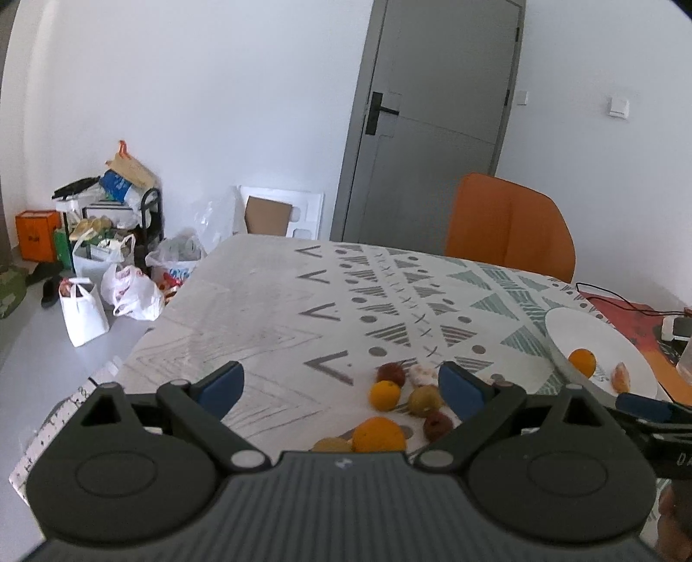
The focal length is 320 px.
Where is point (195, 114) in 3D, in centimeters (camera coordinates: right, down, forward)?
(-79.2, -92.6, 139.7)

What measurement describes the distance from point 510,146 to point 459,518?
6.351 feet

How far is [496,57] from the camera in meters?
1.337

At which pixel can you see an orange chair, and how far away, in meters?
[510, 225], 0.853 meters

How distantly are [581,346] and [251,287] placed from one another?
0.469 metres

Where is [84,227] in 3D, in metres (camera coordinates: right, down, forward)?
(-1.471, -0.349, 1.359)

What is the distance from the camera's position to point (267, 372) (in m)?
0.265

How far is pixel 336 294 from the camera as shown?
0.401 metres

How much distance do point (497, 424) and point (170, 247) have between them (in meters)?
1.726

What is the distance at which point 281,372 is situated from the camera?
10.57 inches

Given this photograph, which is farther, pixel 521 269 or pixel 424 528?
pixel 521 269

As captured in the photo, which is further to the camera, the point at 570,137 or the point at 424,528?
the point at 570,137

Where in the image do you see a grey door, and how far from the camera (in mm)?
(433, 117), 1518 mm

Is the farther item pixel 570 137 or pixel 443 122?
pixel 443 122

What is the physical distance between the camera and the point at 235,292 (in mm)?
367

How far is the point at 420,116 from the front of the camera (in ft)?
4.960

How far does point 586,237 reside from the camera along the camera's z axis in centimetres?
100.9

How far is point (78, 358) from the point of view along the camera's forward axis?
1.017 meters

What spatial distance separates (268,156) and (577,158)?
1.503 meters
